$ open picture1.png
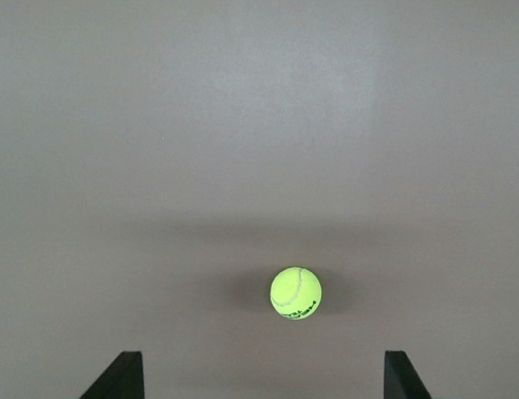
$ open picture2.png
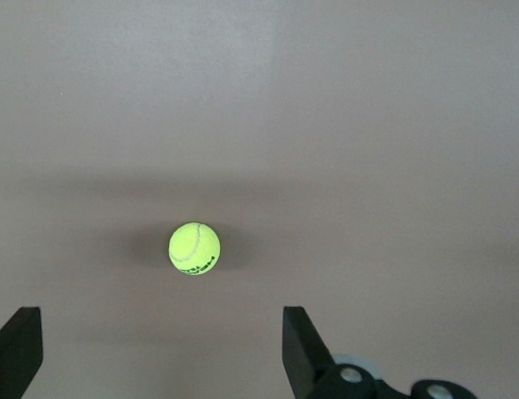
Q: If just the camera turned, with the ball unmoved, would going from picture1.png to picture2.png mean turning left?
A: no
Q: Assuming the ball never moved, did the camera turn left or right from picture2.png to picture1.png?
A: left
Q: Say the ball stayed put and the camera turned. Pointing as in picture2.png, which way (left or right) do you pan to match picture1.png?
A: left
